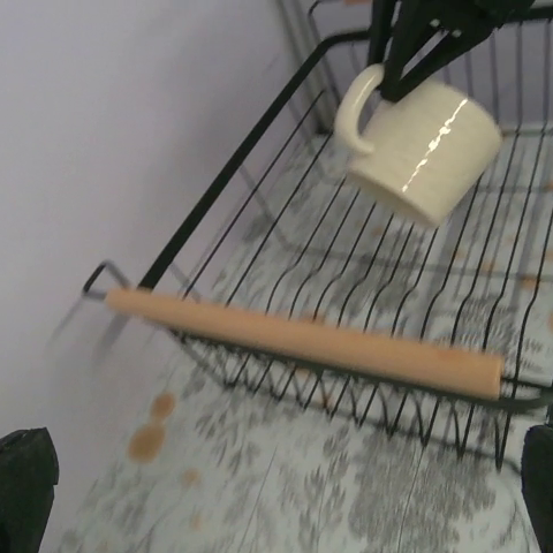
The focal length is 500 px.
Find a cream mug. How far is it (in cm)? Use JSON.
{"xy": [427, 143], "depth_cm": 36.1}
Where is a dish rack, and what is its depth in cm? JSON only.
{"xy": [312, 259], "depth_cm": 58.4}
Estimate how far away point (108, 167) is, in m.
0.47
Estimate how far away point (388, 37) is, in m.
0.36
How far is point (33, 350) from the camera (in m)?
0.42
